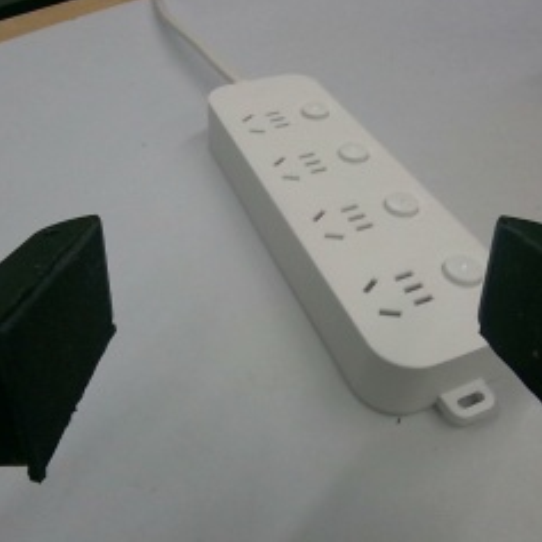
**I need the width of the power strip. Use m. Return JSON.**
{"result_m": 0.074}

